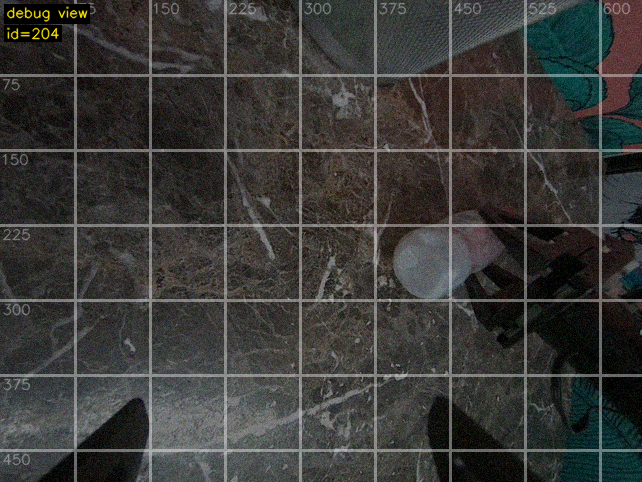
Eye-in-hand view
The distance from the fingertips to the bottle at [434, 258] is 181 mm.
